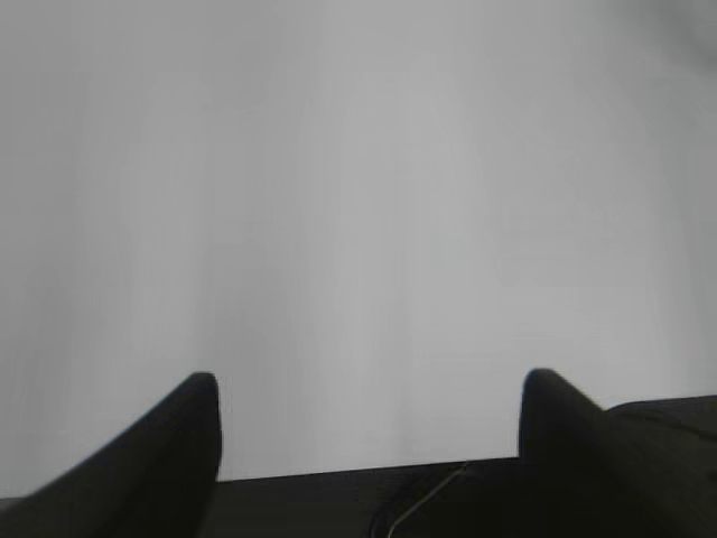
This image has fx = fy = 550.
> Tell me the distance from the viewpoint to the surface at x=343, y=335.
13.3in
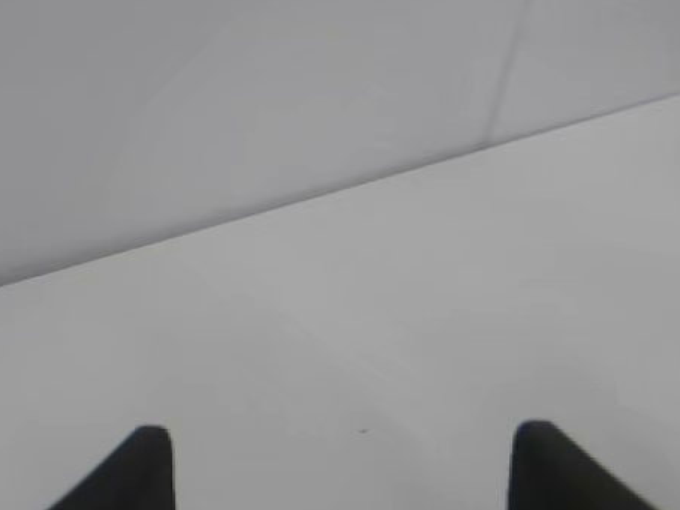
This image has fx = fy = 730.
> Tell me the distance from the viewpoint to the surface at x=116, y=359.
13.8in
